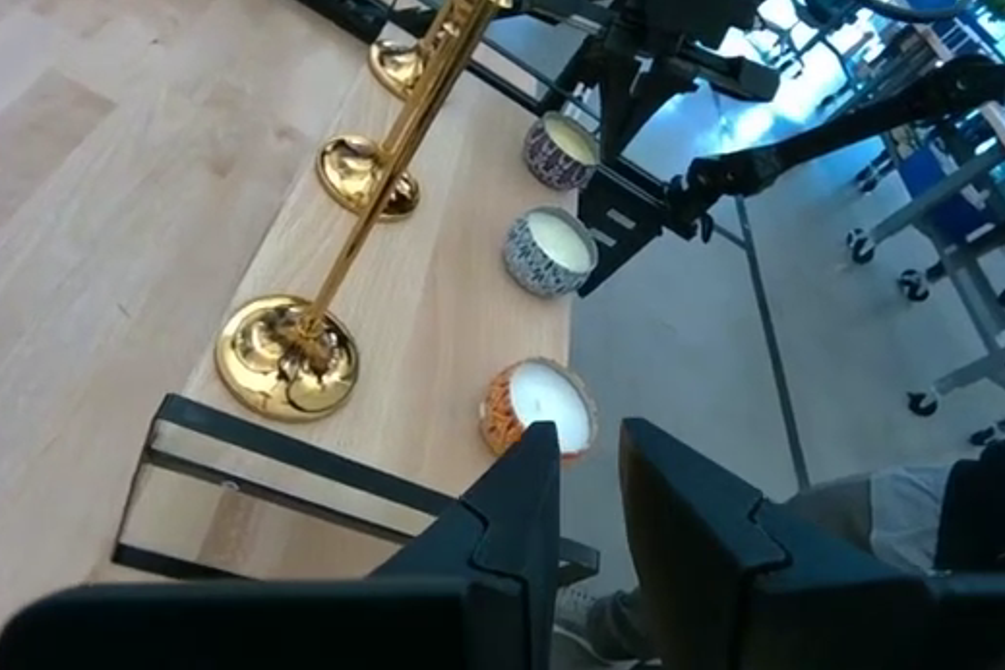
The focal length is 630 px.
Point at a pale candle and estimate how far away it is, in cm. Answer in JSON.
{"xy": [562, 244], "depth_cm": 43.0}
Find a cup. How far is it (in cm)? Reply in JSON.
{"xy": [562, 148], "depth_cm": 49.8}
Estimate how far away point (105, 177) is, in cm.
46.0
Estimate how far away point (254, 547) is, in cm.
38.7
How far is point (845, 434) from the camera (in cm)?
258.1
